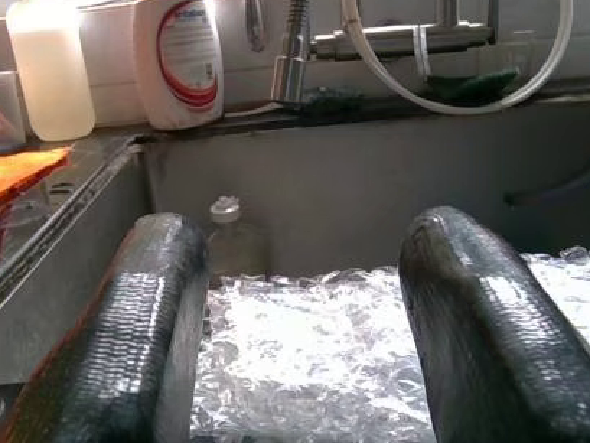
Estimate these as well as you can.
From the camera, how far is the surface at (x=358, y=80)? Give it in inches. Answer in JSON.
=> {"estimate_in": 23.4}
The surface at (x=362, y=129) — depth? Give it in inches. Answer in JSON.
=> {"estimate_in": 23.1}
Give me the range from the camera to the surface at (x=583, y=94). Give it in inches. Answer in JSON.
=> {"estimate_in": 23.2}
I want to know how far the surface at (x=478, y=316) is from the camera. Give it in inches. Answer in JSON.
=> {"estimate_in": 2.7}
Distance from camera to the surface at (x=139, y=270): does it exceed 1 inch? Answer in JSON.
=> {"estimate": true}
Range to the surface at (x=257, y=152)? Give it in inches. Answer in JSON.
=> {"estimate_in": 23.1}
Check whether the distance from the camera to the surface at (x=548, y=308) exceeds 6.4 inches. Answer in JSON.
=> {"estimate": false}
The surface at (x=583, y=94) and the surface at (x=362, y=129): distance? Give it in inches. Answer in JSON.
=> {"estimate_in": 8.9}
